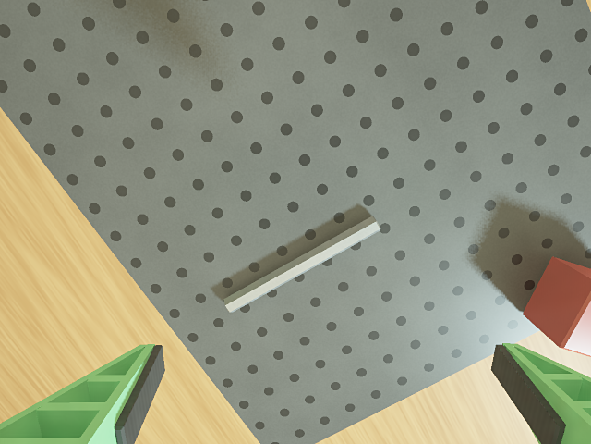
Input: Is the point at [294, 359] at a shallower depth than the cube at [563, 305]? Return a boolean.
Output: false
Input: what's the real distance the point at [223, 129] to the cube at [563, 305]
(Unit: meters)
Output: Roughly 0.151 m.
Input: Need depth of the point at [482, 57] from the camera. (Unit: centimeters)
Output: Looks like 15.8 cm.
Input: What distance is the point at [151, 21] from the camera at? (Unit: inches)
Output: Somewhere near 6.1 in.
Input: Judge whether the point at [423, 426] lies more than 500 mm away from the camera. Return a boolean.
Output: false
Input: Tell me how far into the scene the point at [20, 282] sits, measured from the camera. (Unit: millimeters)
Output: Approximately 181 mm.
